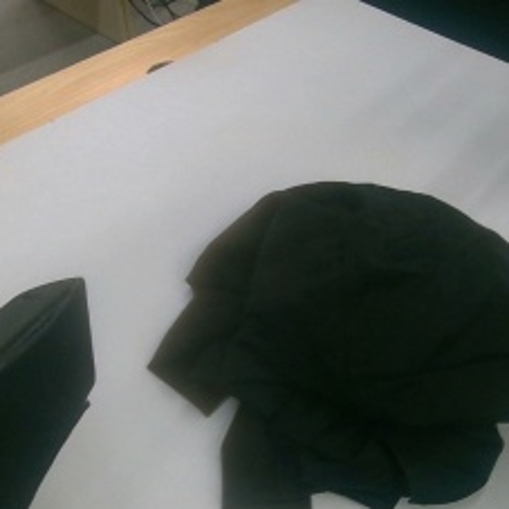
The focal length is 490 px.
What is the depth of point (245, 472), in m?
0.243
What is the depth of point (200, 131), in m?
0.421
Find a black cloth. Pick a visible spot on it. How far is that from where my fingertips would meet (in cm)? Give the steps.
Where the fingertips would meet: at (300, 297), depth ≈ 11.2 cm
Black cloth: at (348, 326), depth ≈ 23.6 cm
Forward = object depth − fingertip depth = 23.6 − 11.2 = 12.4 cm
Right of the fingertips ≈ 3.5 cm
Down from the fingertips ≈ 2.2 cm
Total distance = √(forward² + right² + down²) = √(12.4² + 3.5² + 2.2²) = 13.1 cm
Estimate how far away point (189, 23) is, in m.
0.575
